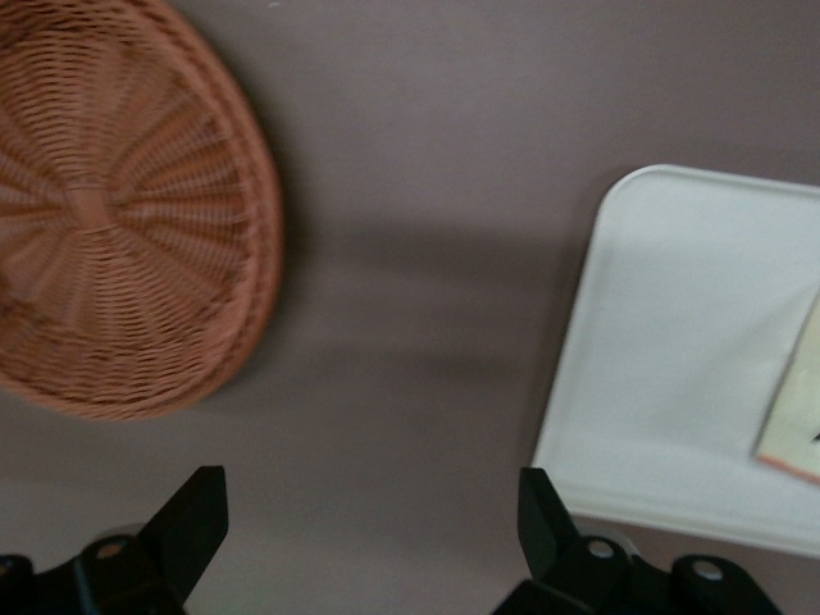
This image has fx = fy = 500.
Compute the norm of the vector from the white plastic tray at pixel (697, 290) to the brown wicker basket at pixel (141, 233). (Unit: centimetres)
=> roughly 38.6 centimetres
